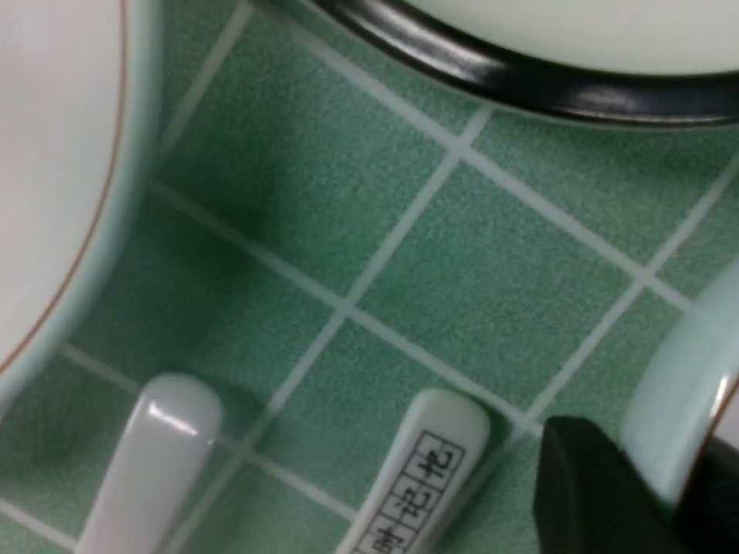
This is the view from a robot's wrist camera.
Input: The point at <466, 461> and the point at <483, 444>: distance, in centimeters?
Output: 0.5
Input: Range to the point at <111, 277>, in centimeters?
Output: 14.0
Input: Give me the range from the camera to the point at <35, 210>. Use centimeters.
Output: 12.4
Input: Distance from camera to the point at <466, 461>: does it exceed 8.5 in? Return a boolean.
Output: false
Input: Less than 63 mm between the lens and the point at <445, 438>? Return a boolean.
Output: false
